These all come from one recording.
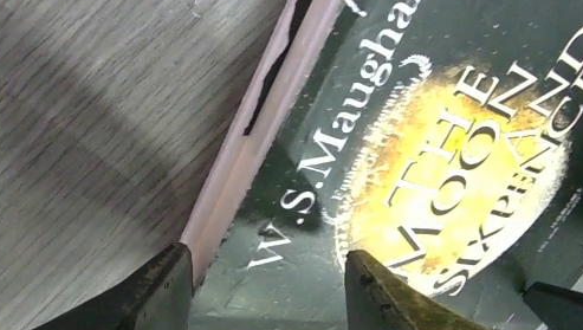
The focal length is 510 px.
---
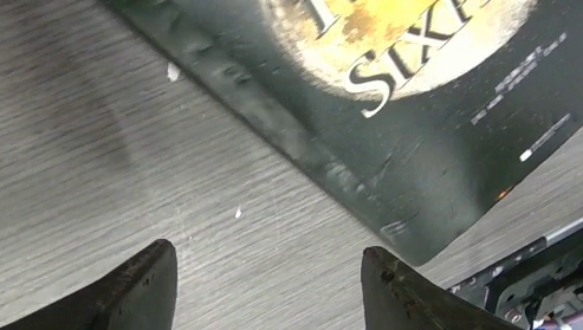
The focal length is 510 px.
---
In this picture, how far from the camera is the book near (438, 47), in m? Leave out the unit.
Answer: 0.159
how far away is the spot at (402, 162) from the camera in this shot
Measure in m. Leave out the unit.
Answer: 0.183
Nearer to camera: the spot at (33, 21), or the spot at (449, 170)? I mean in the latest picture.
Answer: spot at (33, 21)
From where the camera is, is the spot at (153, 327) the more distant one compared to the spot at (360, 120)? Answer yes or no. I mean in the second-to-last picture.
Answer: No.
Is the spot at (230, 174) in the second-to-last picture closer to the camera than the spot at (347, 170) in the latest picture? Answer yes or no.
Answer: Yes.
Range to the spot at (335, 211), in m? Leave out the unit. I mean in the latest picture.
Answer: 0.208
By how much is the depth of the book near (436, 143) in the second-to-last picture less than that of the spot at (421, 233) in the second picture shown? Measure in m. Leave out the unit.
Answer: 0.057
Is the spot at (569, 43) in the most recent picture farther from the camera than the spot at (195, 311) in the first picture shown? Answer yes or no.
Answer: Yes.
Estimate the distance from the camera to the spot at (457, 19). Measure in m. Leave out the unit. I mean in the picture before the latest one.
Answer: 0.137
